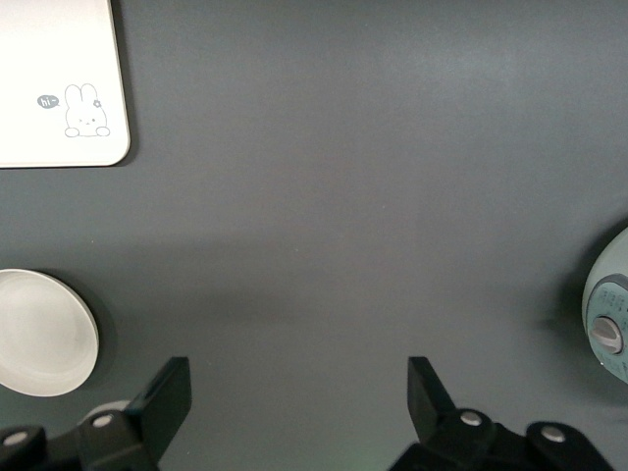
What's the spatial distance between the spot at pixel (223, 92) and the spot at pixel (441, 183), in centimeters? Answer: 28.9 centimeters
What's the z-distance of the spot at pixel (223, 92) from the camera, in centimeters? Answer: 45.9 centimeters
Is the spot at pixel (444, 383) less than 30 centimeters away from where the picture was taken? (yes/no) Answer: no
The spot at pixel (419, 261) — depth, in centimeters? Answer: 49.8 centimeters
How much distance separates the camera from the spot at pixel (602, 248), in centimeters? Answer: 47.8 centimeters
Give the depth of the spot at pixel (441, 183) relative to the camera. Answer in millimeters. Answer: 470 millimeters
